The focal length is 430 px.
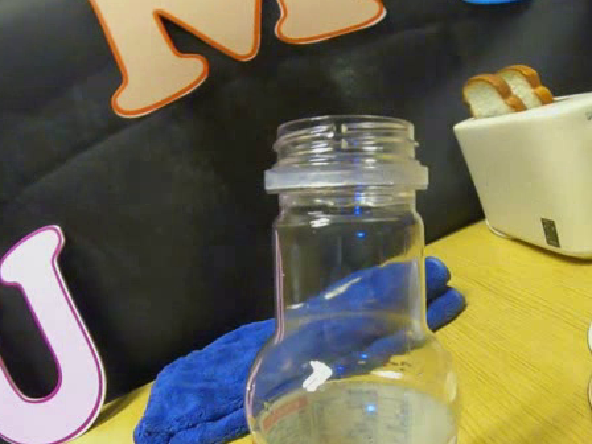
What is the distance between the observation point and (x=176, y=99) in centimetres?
45.8

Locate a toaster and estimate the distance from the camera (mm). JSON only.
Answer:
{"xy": [555, 169], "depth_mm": 310}

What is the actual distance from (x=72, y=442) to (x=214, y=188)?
41.8 cm

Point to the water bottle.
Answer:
(356, 390)

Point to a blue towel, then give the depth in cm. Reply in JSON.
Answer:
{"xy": [209, 391], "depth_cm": 35.0}

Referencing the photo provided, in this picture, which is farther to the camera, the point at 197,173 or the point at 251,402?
the point at 197,173

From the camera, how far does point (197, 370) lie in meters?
0.41

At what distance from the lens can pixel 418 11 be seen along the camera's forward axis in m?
0.51

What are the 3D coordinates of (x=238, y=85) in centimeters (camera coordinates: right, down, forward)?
(-7.0, -18.2, 46.8)

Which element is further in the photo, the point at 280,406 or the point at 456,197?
the point at 456,197

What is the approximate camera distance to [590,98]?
0.966ft

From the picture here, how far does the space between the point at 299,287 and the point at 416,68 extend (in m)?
0.52

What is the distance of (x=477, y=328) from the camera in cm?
30.3

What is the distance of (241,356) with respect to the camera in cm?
42.1

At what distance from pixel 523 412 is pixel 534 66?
57.8cm

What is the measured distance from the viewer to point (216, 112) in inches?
18.56

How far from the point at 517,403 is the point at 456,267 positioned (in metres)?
0.26

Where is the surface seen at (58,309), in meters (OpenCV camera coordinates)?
(-0.295, 0.103, 0.452)

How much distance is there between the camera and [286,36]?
46.4 centimetres
